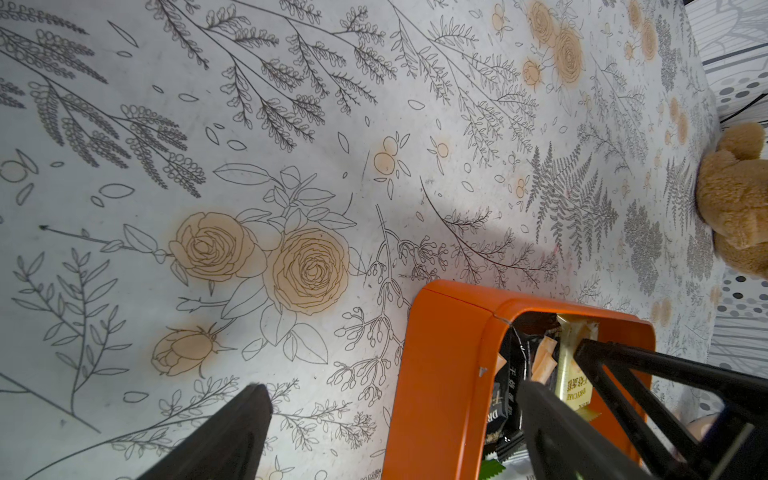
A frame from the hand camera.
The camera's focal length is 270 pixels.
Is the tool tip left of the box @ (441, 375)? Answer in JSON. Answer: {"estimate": true}
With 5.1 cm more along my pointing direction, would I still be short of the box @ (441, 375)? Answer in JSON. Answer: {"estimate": false}
